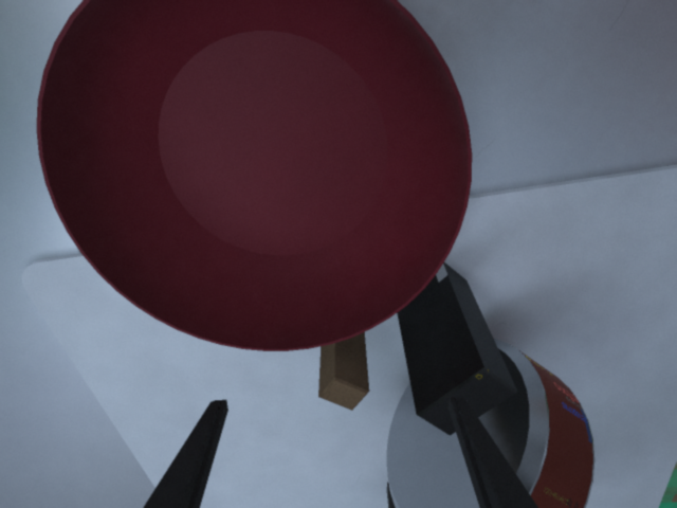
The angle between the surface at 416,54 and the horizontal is 67 degrees.
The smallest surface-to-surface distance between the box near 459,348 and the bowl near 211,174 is 2.1 cm.
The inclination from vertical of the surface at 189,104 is 90 degrees.
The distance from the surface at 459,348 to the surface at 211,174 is 10.8 cm.
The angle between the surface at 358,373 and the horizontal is 90 degrees.
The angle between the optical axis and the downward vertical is 31 degrees.
